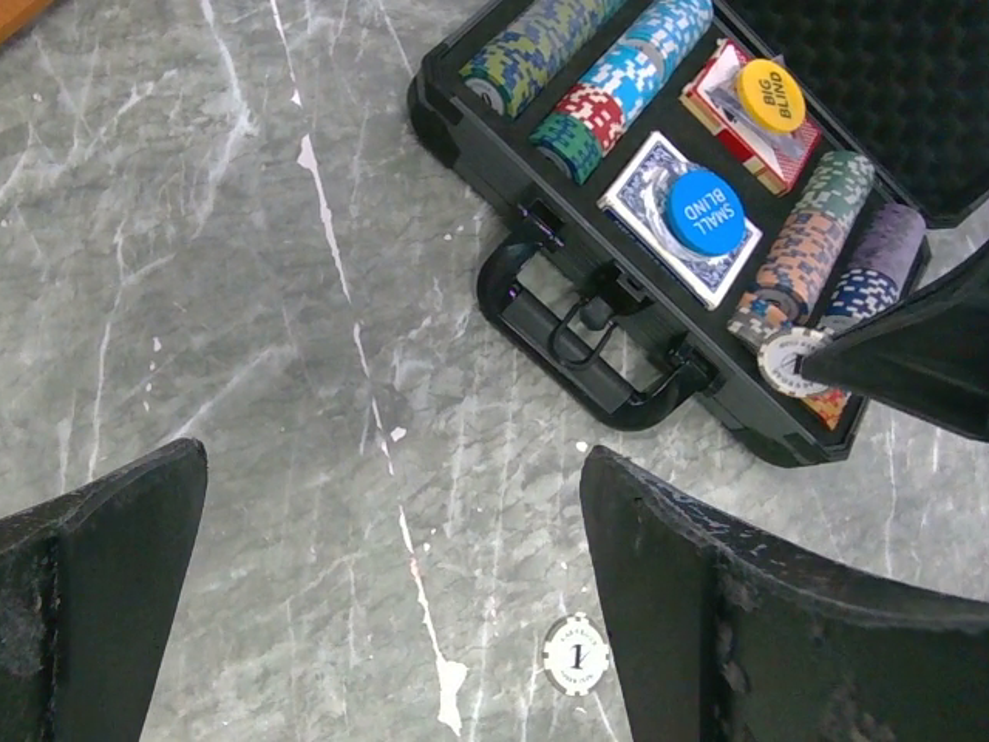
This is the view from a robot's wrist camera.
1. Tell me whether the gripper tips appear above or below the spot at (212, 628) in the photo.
In the photo, the gripper tips are above the spot at (212, 628).
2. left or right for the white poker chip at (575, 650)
From what I can see, right.
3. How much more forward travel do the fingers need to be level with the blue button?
That'd be 22.1 cm.
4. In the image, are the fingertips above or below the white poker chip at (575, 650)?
In the image, the fingertips are above the white poker chip at (575, 650).
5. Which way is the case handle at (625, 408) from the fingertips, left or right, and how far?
Roughly 12.4 cm right.
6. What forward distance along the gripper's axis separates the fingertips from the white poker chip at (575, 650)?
3.1 cm forward.
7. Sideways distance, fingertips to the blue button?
Approximately 16.1 cm right.
